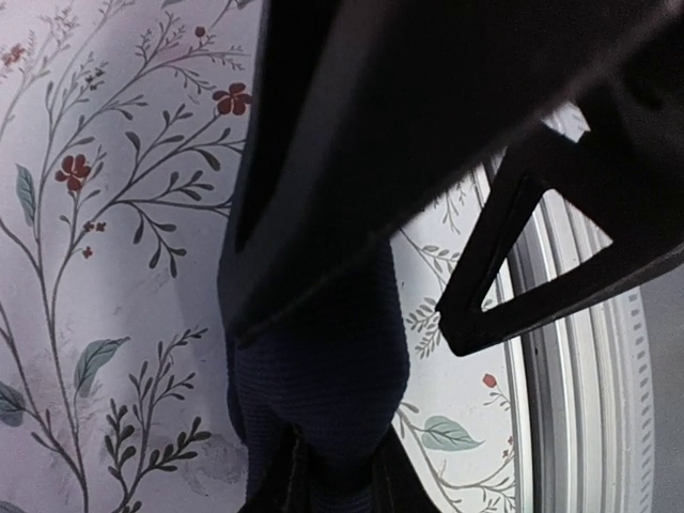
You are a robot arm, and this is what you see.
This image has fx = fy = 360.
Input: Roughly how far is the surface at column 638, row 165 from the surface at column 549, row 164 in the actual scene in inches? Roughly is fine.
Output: 1
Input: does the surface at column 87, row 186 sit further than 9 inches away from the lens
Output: No.
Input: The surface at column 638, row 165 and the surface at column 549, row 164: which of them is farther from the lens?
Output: surface at column 549, row 164
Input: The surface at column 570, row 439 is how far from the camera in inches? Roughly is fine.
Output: 6
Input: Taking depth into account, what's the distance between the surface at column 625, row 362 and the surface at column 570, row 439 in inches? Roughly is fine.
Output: 3
